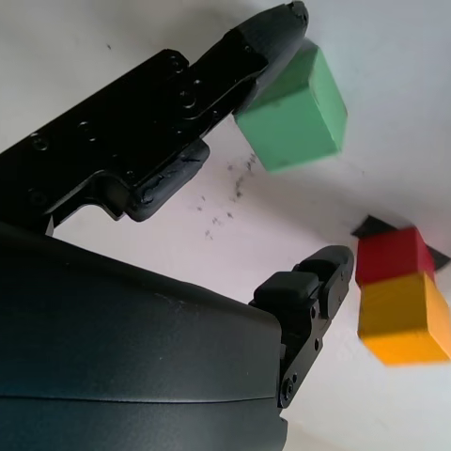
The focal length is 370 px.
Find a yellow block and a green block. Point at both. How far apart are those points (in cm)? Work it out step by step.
Yellow block: at (404, 310), depth ≈ 24.9 cm
Green block: at (293, 124), depth ≈ 21.0 cm
Offset in the image plane ≈ 14.0 cm
Depth offset = 24.9 - 21.0 = 3.9 cm
Straight-line distance = sqrt(offset in the image plane^2 + depth offset^2) = sqrt(14.0^2 + 3.9^2) = 14.5 cm
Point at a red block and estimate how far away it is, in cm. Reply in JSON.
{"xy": [391, 254], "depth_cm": 28.9}
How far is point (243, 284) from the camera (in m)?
0.416
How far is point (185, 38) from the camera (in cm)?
24.3
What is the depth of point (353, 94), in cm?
23.9
